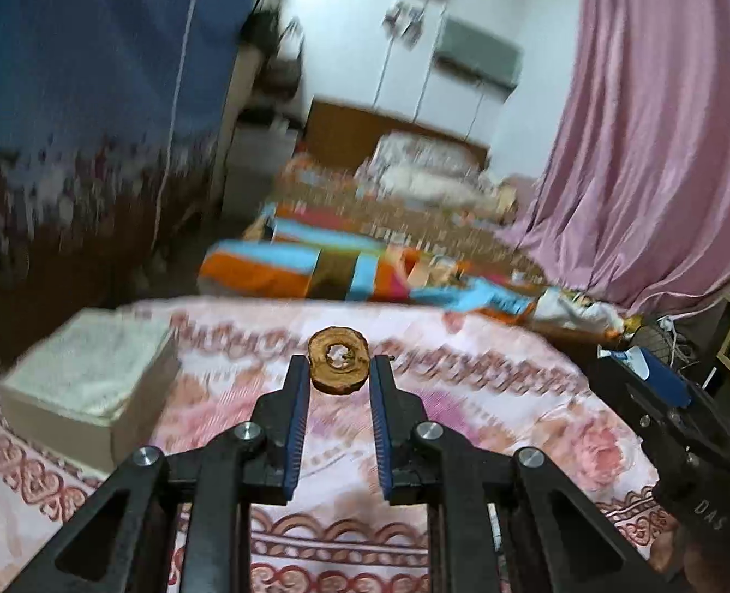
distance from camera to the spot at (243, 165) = 1.9 meters
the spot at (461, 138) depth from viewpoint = 2.4 meters
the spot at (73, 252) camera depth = 0.6 meters
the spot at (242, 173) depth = 1.9 meters
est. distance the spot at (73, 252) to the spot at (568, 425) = 0.9 meters
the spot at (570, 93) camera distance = 1.3 meters
